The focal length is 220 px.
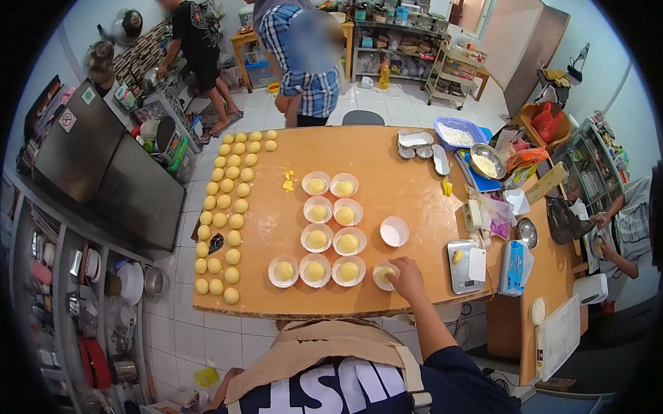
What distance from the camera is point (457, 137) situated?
833 millimetres

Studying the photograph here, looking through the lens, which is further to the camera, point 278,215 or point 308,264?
point 278,215

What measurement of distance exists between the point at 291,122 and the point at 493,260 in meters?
1.03

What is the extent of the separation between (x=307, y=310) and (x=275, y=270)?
0.15 meters

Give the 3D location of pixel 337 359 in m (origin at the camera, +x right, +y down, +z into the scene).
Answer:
(0.007, 0.200, 0.234)

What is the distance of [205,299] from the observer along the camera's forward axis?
0.56 metres

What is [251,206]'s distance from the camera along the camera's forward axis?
71.5 centimetres

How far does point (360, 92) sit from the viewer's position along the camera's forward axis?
6.981ft

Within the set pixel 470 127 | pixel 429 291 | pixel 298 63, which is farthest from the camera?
pixel 470 127

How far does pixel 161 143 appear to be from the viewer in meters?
1.19

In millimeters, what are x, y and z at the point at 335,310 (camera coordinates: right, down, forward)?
(10, 295, 573)

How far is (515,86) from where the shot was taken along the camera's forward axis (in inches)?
74.96

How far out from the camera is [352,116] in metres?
1.25

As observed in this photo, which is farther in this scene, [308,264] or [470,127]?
[470,127]

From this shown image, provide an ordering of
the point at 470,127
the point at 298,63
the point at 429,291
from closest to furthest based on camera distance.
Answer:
the point at 429,291 < the point at 298,63 < the point at 470,127

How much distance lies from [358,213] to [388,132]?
38.7 cm

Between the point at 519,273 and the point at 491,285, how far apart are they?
116 mm

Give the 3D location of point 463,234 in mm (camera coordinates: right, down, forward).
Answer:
(461, 93, 656)

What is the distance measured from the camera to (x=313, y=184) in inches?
28.90

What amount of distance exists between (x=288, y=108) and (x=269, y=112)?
1258 millimetres

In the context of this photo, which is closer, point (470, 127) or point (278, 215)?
point (278, 215)

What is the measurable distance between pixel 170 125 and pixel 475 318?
2611 millimetres

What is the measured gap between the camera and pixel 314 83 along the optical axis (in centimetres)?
79.4
